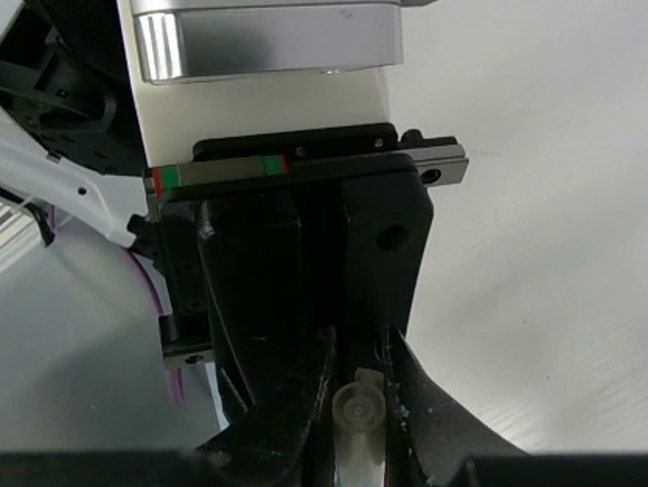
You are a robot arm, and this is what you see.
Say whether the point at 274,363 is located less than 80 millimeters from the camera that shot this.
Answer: Nope
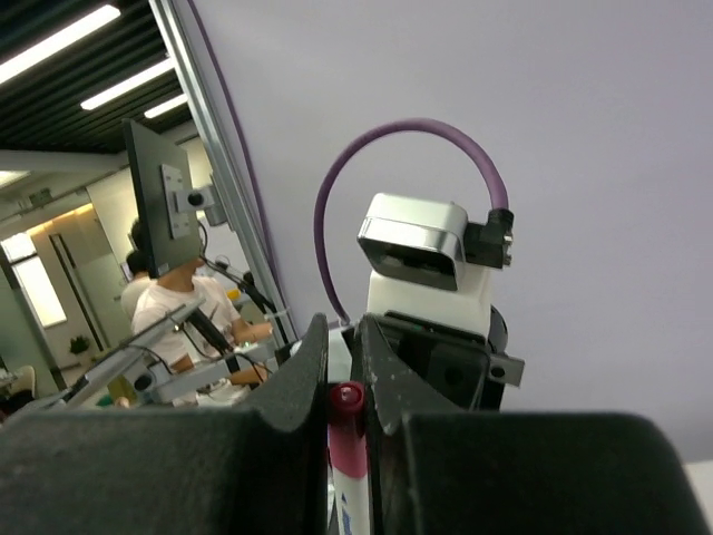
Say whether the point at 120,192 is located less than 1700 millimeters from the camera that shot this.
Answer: Nope
